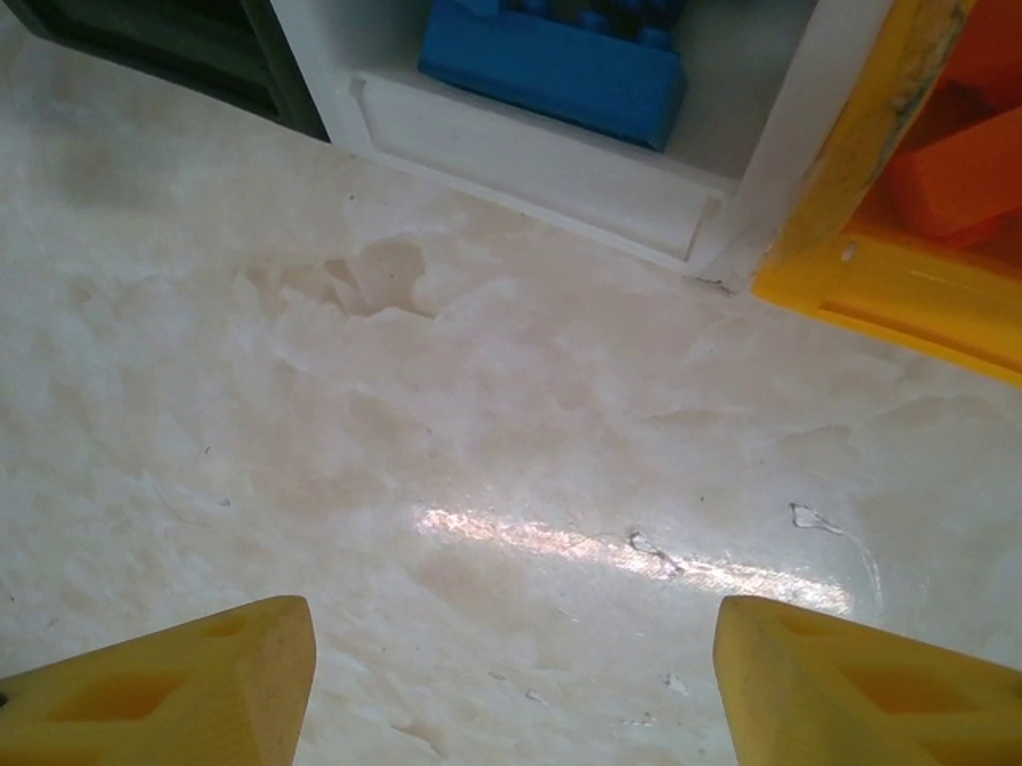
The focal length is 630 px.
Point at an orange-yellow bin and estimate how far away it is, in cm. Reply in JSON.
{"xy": [893, 272], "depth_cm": 13.1}
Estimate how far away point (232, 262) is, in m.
0.240
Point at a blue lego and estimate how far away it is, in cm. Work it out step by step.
Location: (551, 64)
Edge pixels: (428, 75), (682, 75)
Size in pixels = 682 - 428 = 254 px
Real size ~ 6.3 cm
Distance = focal length * real size / size in pixels = 630 * 6.3 / 254 = 15.6 cm
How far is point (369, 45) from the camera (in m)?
0.156
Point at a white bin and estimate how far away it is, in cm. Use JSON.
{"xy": [543, 161], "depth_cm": 15.1}
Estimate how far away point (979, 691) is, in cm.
6.4
